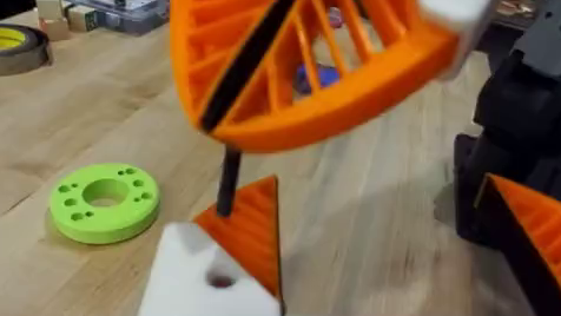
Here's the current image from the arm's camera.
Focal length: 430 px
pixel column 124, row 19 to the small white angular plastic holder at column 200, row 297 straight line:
652 mm
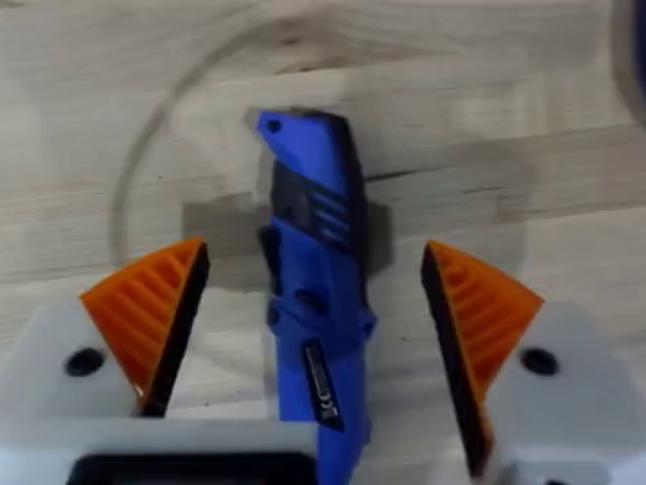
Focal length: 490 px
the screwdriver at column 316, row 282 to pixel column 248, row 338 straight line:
71 mm
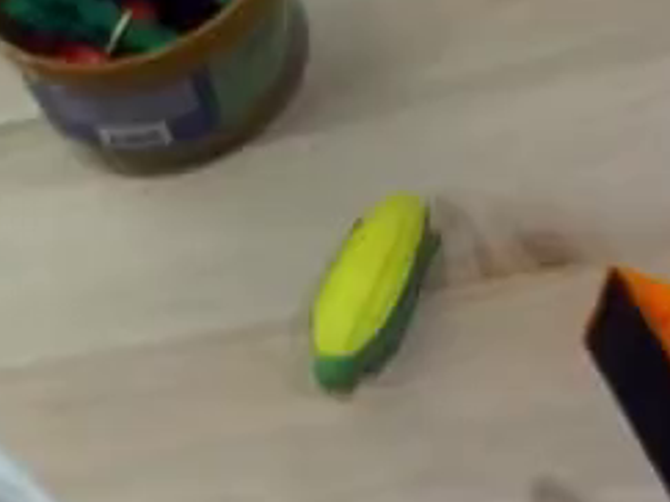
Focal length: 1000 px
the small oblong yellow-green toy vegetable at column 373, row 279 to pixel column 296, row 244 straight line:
56 mm
